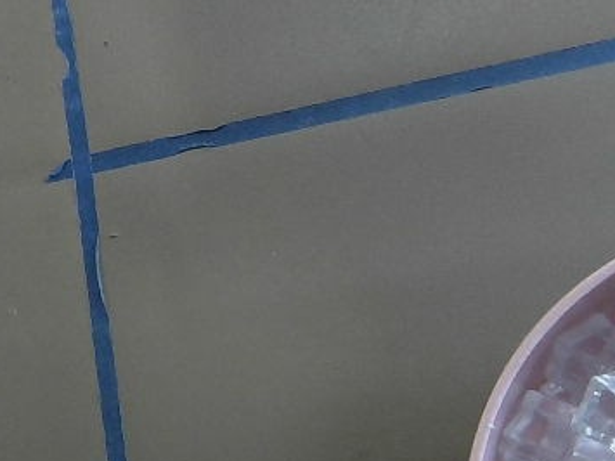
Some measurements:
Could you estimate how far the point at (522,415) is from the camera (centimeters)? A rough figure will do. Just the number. 30
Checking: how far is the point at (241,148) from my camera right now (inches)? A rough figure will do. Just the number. 15
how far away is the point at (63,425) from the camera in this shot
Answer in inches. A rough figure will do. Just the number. 15
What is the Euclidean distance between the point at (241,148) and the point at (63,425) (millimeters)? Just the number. 158
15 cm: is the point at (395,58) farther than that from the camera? yes
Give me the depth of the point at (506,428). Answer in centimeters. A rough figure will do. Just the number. 29
